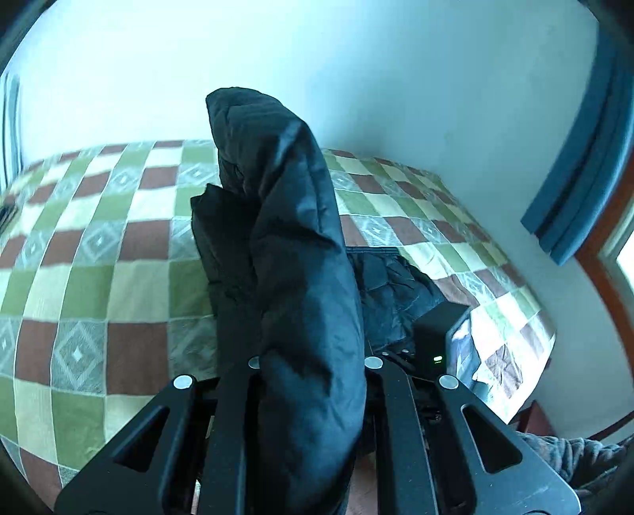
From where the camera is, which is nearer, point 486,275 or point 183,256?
point 183,256

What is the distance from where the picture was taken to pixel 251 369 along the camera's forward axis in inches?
3.08

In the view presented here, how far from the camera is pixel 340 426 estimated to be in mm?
59

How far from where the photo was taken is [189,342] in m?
0.267

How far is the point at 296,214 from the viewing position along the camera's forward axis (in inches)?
3.70

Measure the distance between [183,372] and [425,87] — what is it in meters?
1.159

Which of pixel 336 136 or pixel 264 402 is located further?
pixel 336 136

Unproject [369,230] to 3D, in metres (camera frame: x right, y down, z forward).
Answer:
(0.119, -0.061, 0.556)

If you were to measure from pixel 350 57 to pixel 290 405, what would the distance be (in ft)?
3.002

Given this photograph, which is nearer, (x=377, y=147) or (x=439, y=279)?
(x=439, y=279)

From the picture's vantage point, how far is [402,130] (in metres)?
0.889

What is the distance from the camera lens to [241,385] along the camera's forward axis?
70 millimetres

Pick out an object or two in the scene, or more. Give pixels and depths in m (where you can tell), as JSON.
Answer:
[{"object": "checked quilt", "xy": [99, 258]}, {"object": "dark puffer jacket", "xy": [293, 246], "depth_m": 0.093}, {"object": "pale wall", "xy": [396, 99], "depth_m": 0.778}]

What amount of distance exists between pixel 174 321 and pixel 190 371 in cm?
7.5

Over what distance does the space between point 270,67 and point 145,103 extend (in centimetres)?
41.0

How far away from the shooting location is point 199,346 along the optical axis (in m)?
0.267

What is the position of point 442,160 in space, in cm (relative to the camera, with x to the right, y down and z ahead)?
(61.8, -47.6, 102.9)

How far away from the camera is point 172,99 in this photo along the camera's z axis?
0.535 meters
